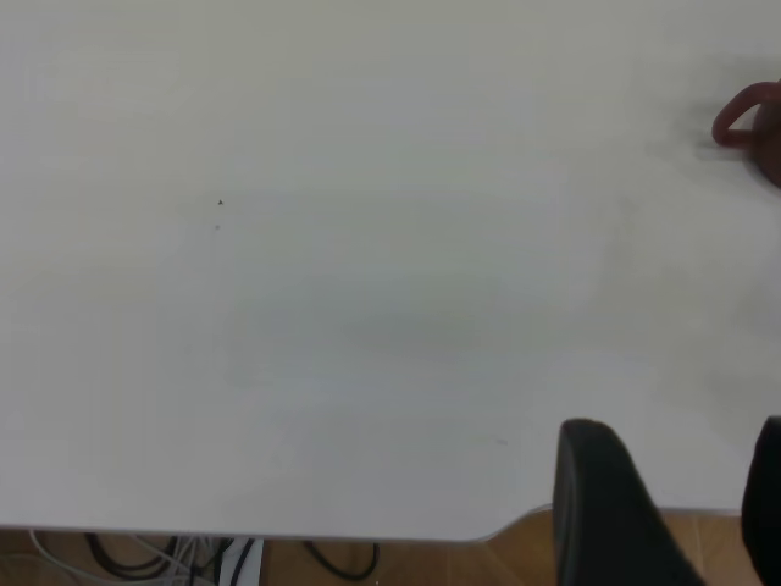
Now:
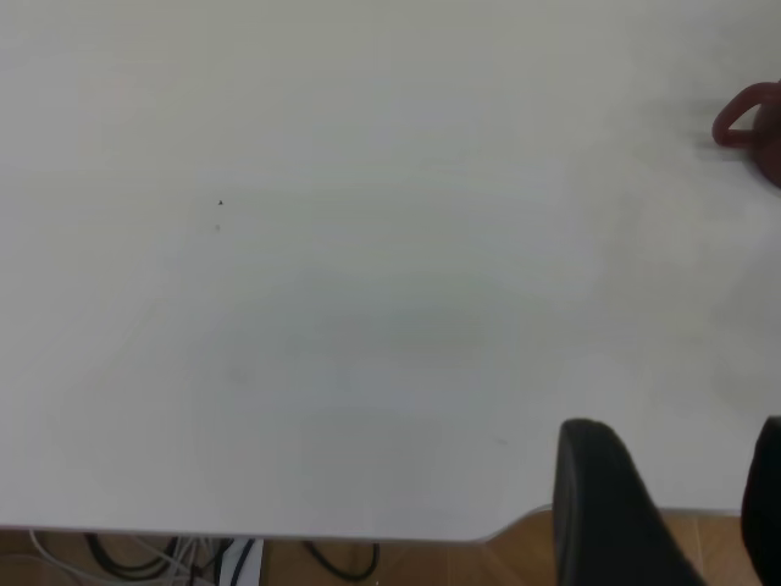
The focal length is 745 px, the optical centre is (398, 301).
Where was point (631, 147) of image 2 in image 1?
[631, 146]
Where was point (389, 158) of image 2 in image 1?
[389, 157]
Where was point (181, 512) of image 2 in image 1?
[179, 511]
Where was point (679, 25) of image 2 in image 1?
[679, 24]
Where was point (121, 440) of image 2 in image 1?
[120, 439]
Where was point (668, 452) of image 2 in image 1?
[667, 452]
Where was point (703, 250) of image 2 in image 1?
[703, 250]
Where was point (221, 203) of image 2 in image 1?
[220, 202]
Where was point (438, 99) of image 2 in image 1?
[438, 99]
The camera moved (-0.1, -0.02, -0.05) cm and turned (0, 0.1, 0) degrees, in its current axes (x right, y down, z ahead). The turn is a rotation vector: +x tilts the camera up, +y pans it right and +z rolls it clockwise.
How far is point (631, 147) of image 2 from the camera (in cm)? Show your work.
Match in image 1: (631, 146)
Lens distortion: small
With the camera's turn undone = (631, 146) rotated by (0, -0.1, 0) degrees = (630, 146)
Disparity in x = 630 - 631 = -1 px, too small to triangulate
Depth by eye: about 56.6 cm
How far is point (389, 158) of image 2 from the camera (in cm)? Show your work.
Match in image 1: (389, 157)
Lens distortion: small
With the camera's turn undone = (389, 157) rotated by (0, -0.1, 0) degrees = (388, 157)
Disparity in x = 388 - 389 = -1 px, too small to triangulate
Depth by eye: about 55.5 cm
